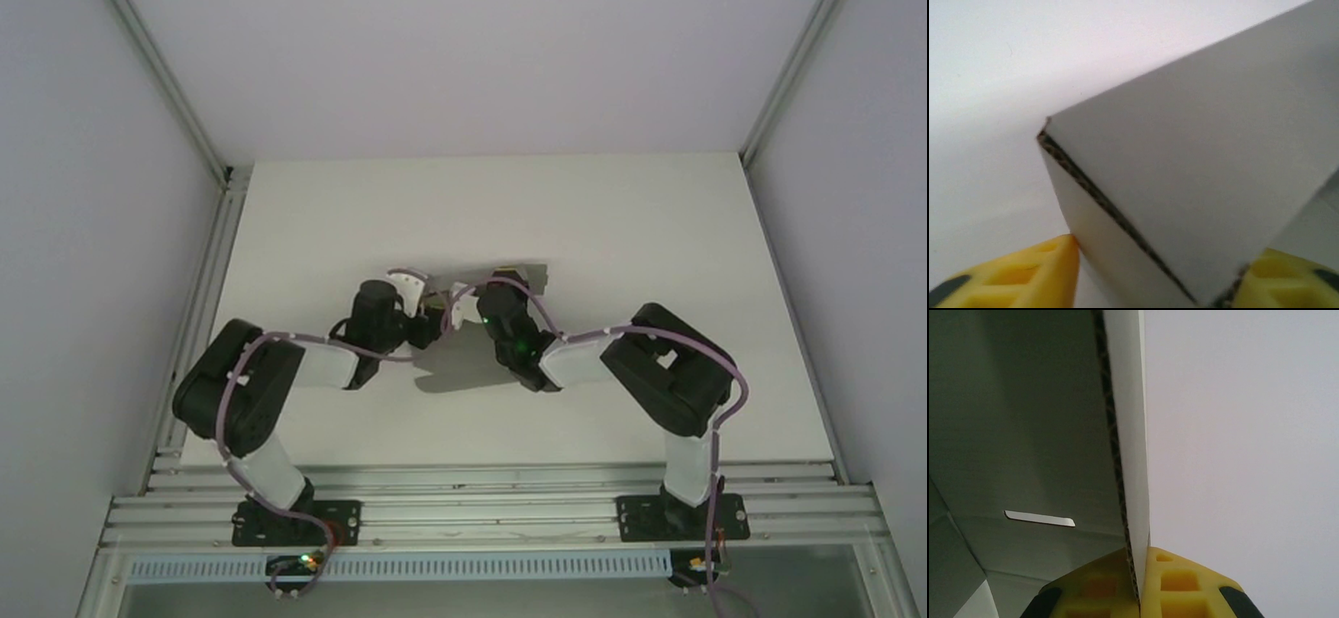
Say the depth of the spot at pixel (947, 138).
Around 154 mm
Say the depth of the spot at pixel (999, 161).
Around 151 mm
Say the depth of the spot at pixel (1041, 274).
Around 65 mm
